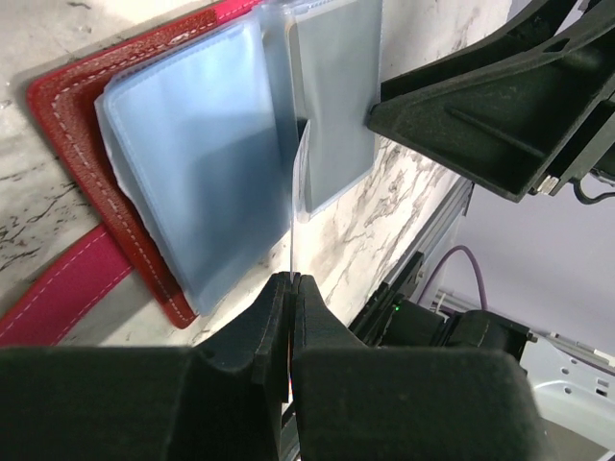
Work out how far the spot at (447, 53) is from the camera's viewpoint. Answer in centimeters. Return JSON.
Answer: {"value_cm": 31.1}
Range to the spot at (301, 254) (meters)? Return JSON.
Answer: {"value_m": 0.225}
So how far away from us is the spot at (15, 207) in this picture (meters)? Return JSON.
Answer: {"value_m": 0.091}
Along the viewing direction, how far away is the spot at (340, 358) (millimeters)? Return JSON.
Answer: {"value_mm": 33}
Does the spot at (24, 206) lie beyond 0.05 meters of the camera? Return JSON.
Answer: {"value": true}
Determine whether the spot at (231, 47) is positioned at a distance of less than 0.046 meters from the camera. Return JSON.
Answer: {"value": false}
